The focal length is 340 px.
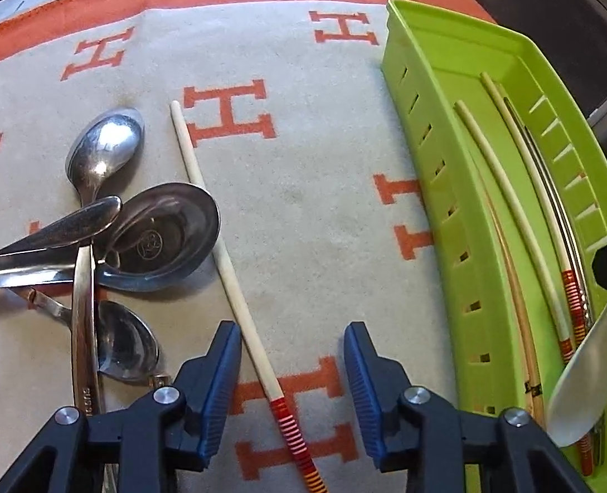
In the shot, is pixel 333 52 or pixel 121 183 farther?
pixel 333 52

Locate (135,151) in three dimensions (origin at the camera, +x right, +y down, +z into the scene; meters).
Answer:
(-0.081, -0.046, 0.147)

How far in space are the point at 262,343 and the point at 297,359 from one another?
0.049 feet

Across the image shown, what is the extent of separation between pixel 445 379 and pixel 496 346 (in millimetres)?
38

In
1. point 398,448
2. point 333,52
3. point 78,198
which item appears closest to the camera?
point 398,448

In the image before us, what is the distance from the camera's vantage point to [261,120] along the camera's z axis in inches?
6.61

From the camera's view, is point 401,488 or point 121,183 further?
point 121,183

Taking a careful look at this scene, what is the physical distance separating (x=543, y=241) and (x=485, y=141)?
0.068m

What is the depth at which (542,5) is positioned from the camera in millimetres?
406

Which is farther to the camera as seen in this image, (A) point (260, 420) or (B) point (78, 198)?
(B) point (78, 198)

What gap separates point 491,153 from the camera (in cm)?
17.1

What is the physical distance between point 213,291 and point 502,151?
0.602 feet

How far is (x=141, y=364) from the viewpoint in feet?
0.369

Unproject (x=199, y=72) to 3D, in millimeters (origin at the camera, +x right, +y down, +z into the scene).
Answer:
(-61, -102, 177)

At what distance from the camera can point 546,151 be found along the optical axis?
0.592ft

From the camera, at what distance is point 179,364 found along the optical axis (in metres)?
0.122

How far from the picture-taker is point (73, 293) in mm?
117

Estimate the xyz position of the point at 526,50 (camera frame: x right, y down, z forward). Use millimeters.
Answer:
(163, -139, 178)

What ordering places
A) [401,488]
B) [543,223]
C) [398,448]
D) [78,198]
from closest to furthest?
[398,448] → [401,488] → [78,198] → [543,223]

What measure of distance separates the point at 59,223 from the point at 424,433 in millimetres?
154

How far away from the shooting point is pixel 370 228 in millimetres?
153

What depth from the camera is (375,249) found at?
15.0 cm

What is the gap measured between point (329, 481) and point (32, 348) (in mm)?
139
